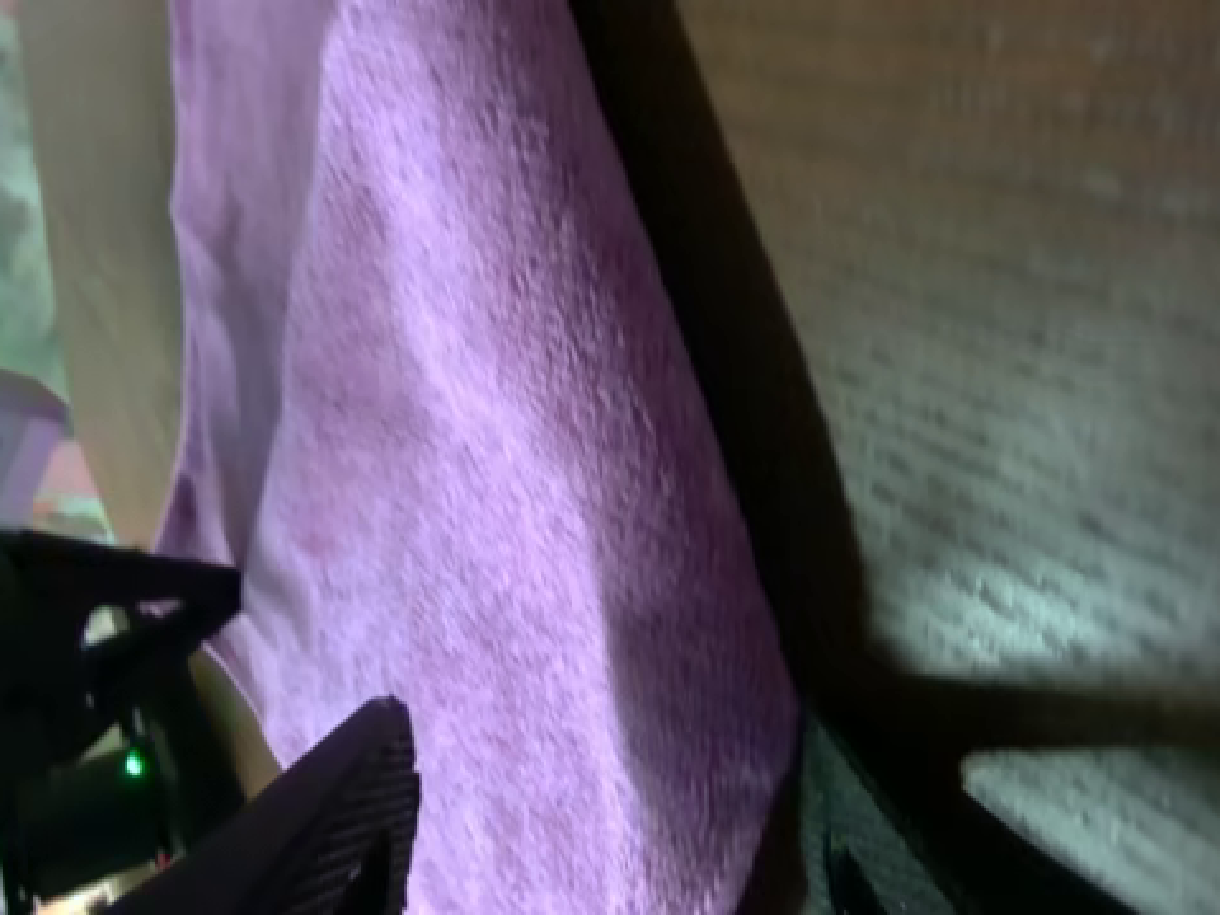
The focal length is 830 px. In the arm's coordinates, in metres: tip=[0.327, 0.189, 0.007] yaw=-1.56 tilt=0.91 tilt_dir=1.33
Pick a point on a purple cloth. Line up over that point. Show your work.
Purple cloth: at (453, 481)
Where the gripper would land: (678, 717)
Offset right in the picture ≈ -0.065 m
Offset up in the picture ≈ 0.016 m
Picture right, in the arm's axes = (cos(yaw), sin(yaw)) = (cos(-1.56), sin(-1.56)) = (0.011, -1.000)
Picture up, in the arm's axes = (-sin(yaw), cos(yaw)) = (1.000, 0.011)
Move = offset right * picture right + offset up * picture up = -0.065 * (0.011, -1.000) + 0.016 * (1.000, 0.011) = (0.015, 0.065) m
Target = tip + move = (0.327, 0.189) + (0.015, 0.065) = (0.342, 0.254) m
Length of the move = sqrt(0.015^2 + 0.065^2) = 0.067 m
Already lined up (within 0.02 m)? 0.067 >= 0.02, so no
